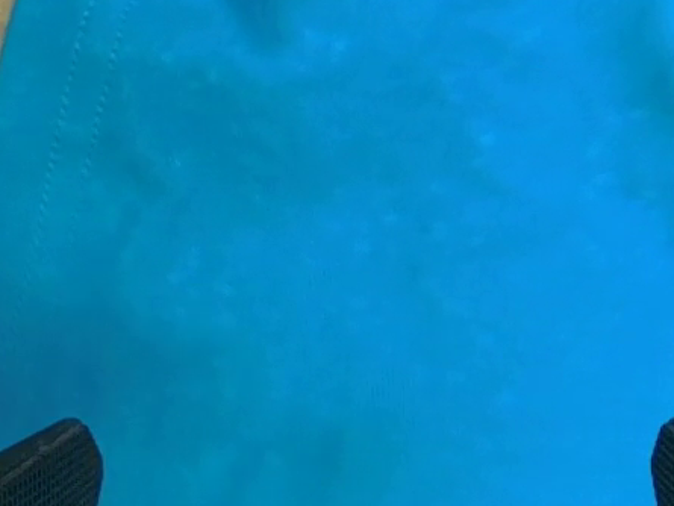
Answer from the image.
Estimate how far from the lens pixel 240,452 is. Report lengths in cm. 22.1 cm
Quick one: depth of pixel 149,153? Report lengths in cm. 21.2 cm
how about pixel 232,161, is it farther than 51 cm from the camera no
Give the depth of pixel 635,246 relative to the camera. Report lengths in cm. 26.7 cm
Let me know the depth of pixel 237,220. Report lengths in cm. 22.0 cm
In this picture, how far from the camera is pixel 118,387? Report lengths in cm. 20.9 cm
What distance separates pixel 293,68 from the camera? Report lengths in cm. 22.5 cm
